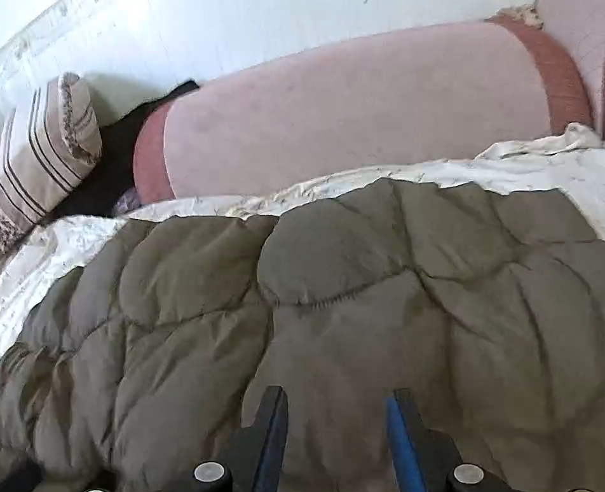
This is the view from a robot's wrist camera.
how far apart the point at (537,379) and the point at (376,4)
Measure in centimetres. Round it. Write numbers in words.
eighty-three centimetres
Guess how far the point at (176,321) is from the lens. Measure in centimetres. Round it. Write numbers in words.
twenty-one centimetres
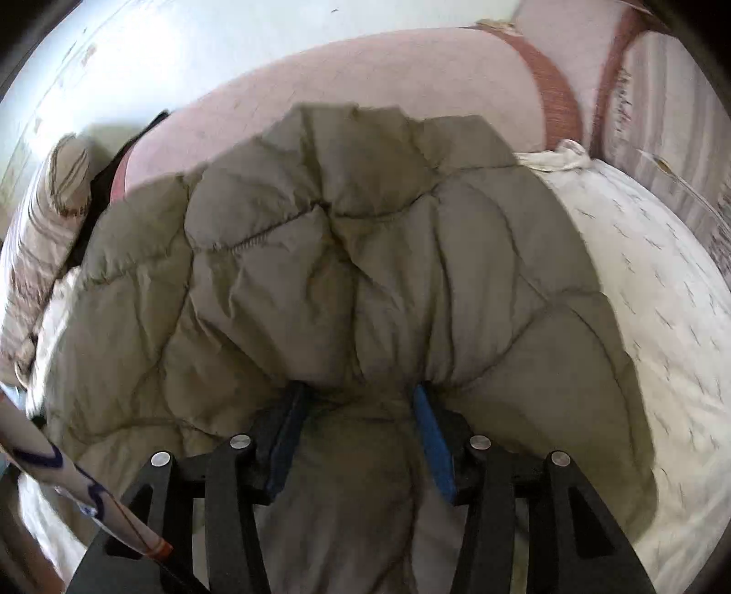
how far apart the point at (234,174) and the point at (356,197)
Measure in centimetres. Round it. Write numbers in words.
eight centimetres
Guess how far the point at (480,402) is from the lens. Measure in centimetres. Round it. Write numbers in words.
eleven centimetres
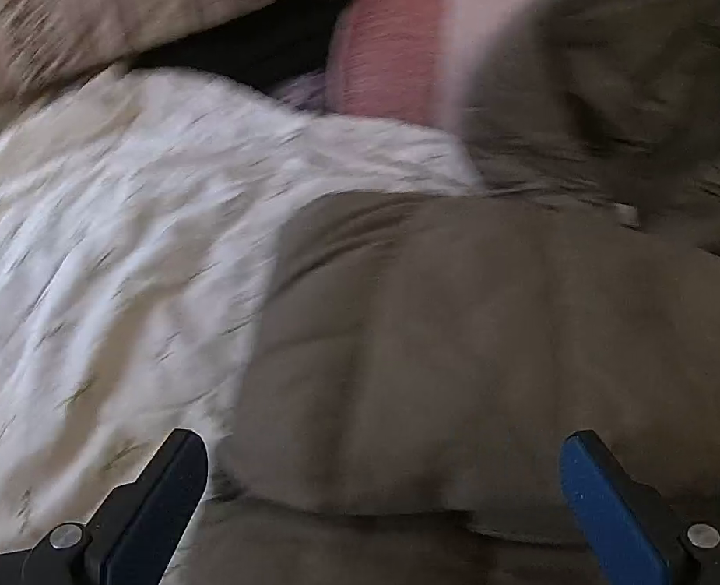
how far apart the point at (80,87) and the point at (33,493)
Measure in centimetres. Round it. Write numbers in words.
forty-one centimetres
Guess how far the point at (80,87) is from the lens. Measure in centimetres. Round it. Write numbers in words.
forty-one centimetres
